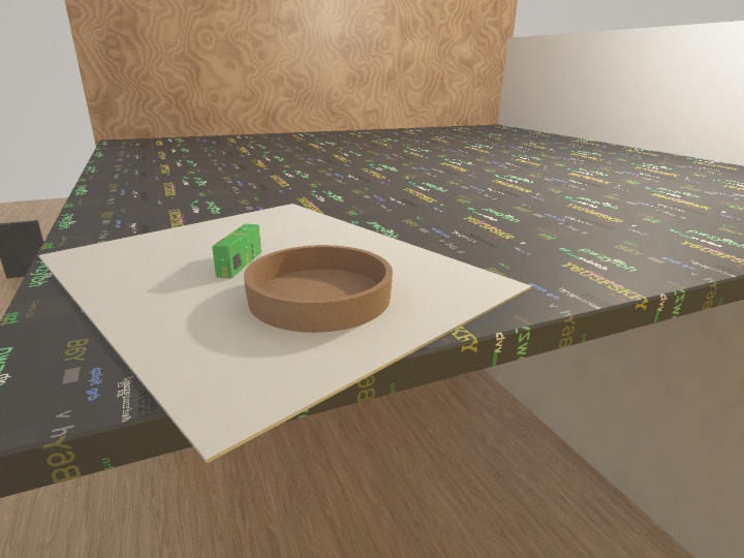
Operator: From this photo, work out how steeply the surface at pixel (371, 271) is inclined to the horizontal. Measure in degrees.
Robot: 86 deg
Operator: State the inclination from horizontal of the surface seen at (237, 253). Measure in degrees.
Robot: 90 deg
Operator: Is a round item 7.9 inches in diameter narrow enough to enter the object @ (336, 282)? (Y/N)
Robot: N
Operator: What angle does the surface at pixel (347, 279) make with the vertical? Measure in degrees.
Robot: 90 deg
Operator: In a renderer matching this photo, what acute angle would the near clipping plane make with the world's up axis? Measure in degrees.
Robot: 24 deg
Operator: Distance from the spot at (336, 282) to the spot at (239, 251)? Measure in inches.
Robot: 3.6 inches
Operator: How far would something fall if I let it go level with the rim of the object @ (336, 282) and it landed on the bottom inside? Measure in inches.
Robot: 0.8 inches
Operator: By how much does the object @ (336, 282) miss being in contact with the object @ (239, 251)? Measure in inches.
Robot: 1.1 inches
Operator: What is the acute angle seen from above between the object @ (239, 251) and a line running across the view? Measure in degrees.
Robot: 79 deg
